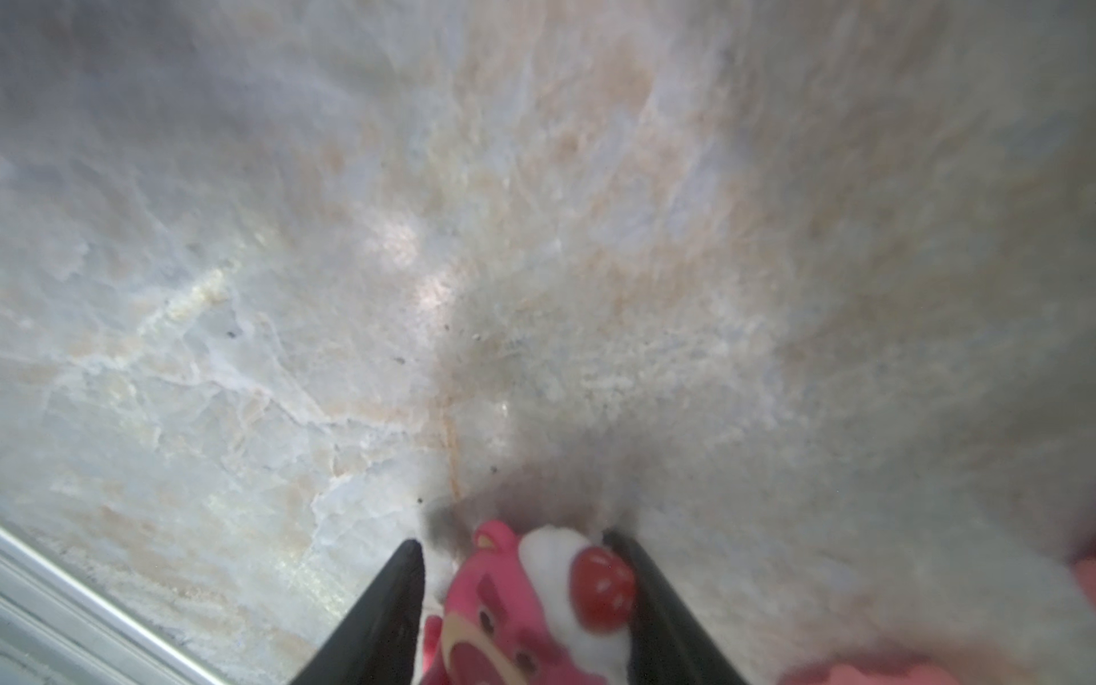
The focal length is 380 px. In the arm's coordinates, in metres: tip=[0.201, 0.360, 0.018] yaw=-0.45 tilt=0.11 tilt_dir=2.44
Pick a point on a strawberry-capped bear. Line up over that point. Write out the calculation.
Strawberry-capped bear: pixel (542, 593)
Going straight down, the gripper lands at: (515, 561)
Offset right in the picture ≈ 0.007 m
Offset up in the picture ≈ 0.012 m, after correcting for the viewing angle (in raw pixels, the point is below the landing spot)
Picture right, in the arm's axes = (cos(yaw), sin(yaw)) = (cos(-0.45), sin(-0.45)) = (0.900, -0.435)
Picture up, in the arm's axes = (-sin(yaw), cos(yaw)) = (0.435, 0.900)
Move = offset right × picture right + offset up × picture up = 0.007 × (0.900, -0.435) + 0.012 × (0.435, 0.900) = (0.012, 0.008) m
Goal = tip + move = (0.201, 0.360) + (0.012, 0.008) = (0.213, 0.368) m
Length of the move = √(0.012² + 0.008²) = 0.014 m
Lined up before the move (within 0.02 m)? 0.014 < 0.02, so yes
